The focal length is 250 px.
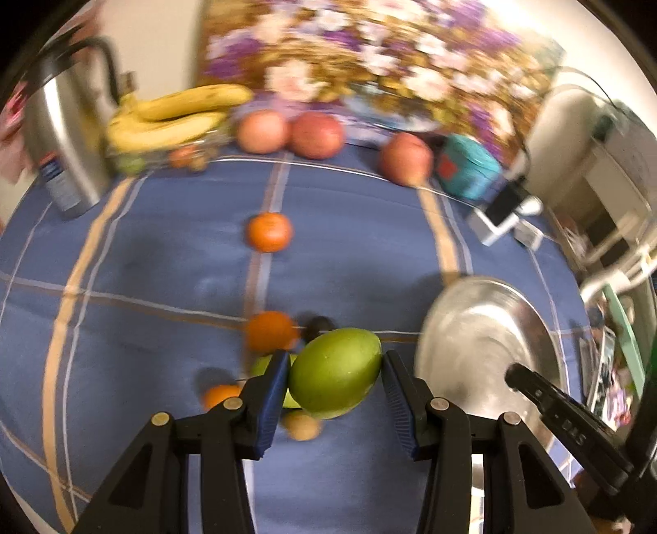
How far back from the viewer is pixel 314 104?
304 mm

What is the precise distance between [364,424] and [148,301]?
0.714 feet

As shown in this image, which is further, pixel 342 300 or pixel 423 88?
pixel 423 88

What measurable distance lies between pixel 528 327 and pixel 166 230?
1.446 feet

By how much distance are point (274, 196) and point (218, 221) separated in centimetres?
7.1

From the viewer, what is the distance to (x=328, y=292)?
22.9 centimetres

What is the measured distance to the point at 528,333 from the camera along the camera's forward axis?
0.246m

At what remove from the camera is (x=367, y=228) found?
0.899 feet

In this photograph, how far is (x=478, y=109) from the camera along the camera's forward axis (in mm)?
290

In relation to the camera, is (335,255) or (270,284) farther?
(335,255)

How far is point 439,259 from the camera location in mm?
273

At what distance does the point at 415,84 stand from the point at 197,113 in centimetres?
31.5

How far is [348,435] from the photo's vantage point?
0.175m

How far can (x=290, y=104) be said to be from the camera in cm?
30.3

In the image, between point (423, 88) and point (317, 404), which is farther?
point (423, 88)

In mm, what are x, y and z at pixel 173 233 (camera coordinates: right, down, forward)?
(-168, -58, 223)

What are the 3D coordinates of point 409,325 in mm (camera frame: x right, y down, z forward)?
(73, 35, 230)

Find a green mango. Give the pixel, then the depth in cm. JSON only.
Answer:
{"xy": [335, 372], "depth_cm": 9.9}
